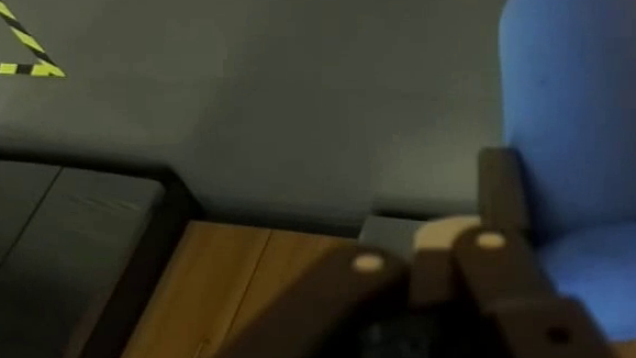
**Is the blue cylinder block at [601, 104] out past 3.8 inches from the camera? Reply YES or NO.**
YES

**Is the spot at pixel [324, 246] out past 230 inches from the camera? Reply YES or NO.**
NO

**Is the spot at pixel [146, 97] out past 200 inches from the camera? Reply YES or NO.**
NO

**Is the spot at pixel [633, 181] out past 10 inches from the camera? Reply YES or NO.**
NO

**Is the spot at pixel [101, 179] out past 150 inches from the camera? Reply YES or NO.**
NO

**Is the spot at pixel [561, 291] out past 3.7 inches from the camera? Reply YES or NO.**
YES

